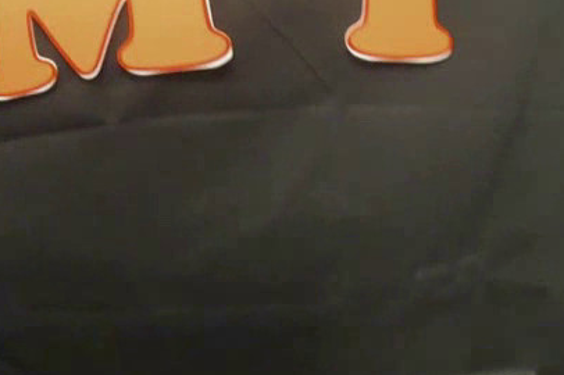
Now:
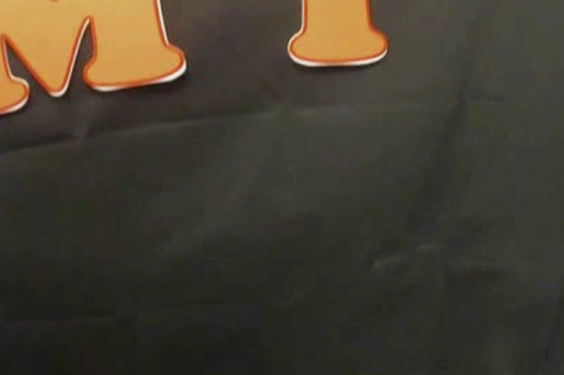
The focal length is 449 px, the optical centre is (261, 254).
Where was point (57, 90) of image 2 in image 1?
[88, 73]
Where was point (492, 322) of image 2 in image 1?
[527, 339]
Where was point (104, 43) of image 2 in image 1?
[142, 24]
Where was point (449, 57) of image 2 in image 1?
[514, 60]
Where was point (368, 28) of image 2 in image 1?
[433, 24]
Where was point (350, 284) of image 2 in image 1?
[390, 292]
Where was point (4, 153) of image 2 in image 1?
[29, 137]
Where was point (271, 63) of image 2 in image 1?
[325, 54]
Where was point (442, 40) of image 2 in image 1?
[508, 42]
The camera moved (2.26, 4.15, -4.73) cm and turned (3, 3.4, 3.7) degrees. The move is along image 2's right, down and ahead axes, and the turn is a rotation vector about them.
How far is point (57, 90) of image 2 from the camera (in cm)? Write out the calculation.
In image 1: (88, 73)
Lens distortion: too large to triangulate
Estimated depth: about 60.1 cm
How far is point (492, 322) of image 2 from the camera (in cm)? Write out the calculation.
In image 1: (527, 339)
Lens distortion: too large to triangulate
Estimated depth: about 87.9 cm
